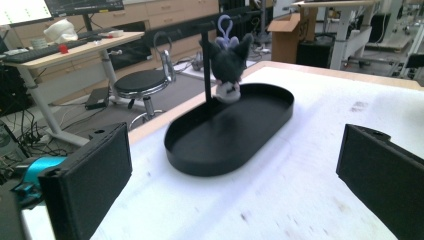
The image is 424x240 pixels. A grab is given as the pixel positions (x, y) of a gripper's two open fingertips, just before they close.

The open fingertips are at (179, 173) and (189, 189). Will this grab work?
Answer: No

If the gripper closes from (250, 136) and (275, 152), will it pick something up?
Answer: Yes

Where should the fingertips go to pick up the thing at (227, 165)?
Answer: [[244, 145], [272, 152]]

